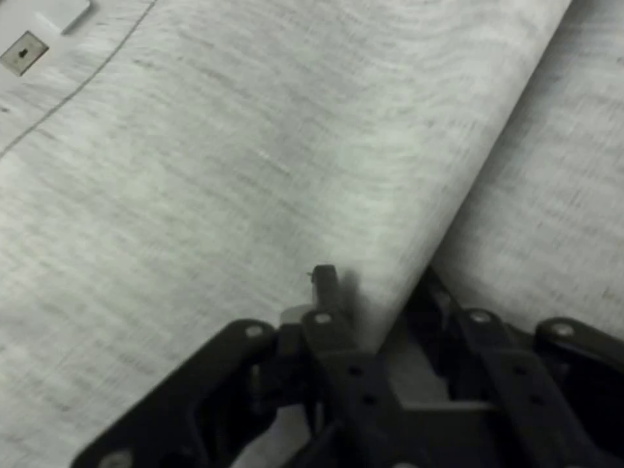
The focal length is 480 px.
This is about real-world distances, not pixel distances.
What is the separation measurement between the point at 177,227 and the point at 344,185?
0.07 m

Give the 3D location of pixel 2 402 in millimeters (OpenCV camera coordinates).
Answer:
(-117, 64, 174)

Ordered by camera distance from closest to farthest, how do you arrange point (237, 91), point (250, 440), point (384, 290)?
point (250, 440), point (384, 290), point (237, 91)

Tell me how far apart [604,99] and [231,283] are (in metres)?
0.15

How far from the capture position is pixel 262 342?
11.5 centimetres

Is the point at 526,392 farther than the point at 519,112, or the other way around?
the point at 519,112

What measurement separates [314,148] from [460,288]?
0.267 feet

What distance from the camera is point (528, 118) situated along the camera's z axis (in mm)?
187

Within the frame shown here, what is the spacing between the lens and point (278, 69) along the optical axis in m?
0.21

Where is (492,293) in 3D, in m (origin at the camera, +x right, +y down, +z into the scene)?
(0.064, 0.021, 0.174)

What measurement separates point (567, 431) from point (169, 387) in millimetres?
73

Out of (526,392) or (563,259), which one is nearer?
(526,392)

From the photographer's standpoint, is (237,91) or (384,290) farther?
(237,91)

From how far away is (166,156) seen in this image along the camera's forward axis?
0.20m

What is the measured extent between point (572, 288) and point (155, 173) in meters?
0.16

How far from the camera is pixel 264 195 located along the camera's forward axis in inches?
7.76

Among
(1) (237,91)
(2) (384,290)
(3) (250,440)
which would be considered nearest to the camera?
(3) (250,440)

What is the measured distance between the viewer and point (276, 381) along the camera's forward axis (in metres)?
0.12

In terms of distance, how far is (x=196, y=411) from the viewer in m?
0.09

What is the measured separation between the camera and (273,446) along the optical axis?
15.1 centimetres

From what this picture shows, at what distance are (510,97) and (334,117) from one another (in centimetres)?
7.0

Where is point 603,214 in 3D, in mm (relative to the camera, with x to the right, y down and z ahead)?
(98, -6, 167)

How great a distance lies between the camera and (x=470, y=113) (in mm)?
171
